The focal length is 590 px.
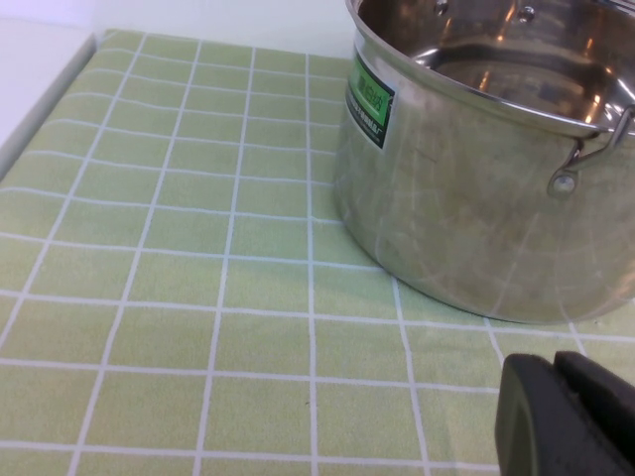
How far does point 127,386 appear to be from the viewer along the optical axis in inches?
10.90

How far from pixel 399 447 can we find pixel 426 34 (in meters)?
0.29

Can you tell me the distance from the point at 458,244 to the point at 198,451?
0.521 ft

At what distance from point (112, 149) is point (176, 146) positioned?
44 mm

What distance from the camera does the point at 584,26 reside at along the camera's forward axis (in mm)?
415

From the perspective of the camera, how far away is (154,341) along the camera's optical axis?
0.30m

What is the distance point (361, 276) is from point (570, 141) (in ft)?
0.47

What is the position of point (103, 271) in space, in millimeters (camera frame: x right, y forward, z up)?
(-119, 331, -17)

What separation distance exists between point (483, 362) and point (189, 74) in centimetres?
35.9

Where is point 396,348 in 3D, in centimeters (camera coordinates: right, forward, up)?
(4.1, 31.1, -5.7)

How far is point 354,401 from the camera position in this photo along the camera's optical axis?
0.931 feet

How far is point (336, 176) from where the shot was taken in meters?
0.38

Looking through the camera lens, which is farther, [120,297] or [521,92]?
[521,92]

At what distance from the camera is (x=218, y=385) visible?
283 mm

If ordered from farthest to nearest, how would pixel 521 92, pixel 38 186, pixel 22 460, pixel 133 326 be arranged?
pixel 521 92 > pixel 38 186 > pixel 133 326 > pixel 22 460

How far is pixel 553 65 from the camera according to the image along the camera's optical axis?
43.6cm

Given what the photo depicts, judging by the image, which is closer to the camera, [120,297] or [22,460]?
[22,460]

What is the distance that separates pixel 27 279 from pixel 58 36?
0.32 meters

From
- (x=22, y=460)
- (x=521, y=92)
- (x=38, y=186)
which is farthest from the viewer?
(x=521, y=92)

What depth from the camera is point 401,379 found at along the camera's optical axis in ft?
0.97

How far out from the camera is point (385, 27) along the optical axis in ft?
1.28

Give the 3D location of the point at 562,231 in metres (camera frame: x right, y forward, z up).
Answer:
(0.114, 0.282, 0.004)

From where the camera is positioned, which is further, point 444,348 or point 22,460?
point 444,348
